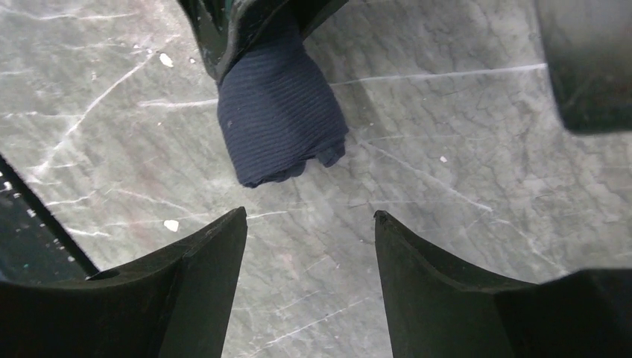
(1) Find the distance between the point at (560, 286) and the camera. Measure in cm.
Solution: 3.8cm.
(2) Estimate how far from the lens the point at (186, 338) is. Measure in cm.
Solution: 8.4cm.
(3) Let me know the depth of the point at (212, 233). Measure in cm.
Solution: 11.1cm.
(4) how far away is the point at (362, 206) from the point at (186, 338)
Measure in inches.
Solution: 5.5in.
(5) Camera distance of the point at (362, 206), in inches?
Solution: 8.1in.
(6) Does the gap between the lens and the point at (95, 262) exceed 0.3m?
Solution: No.
